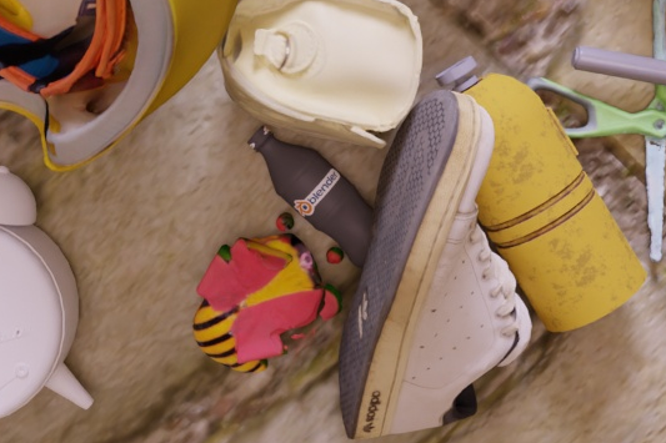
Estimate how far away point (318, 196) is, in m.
0.687
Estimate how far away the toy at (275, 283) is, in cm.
70.7
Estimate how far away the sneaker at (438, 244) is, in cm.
64.8
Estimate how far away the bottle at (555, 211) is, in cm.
68.6
